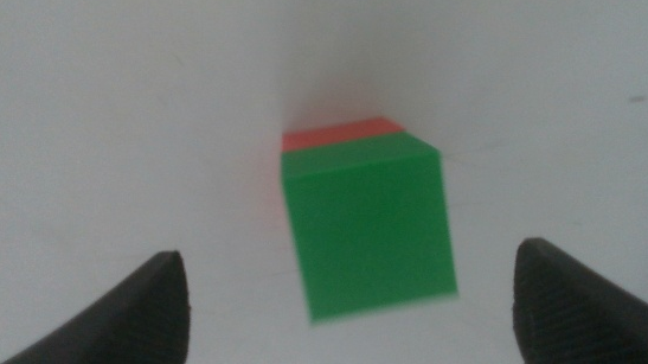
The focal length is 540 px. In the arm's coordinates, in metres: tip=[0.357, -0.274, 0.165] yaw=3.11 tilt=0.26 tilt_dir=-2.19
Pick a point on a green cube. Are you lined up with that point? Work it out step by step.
Green cube: pixel (364, 191)
Where the gripper would land: (340, 252)
Error right in the picture ≈ 0.007 m
Error up in the picture ≈ 0.017 m
Picture right, in the arm's axes = (cos(yaw), sin(yaw)) = (cos(3.11), sin(3.11)) = (-1.000, 0.032)
Picture up, in the arm's axes = (-sin(yaw), cos(yaw)) = (-0.032, -1.000)
Move = error right × picture right + error up × picture up = 0.007 × (-1.000, 0.032) + 0.017 × (-0.032, -1.000) = (-0.008, -0.017) m
New position = tip + move = (0.357, -0.274) + (-0.008, -0.017) = (0.349, -0.291) m
Length of the move = √((-0.008)² + (-0.017)²) = 0.019 m
Lined up (within 0.02 m)? 0.019 < 0.02, so yes
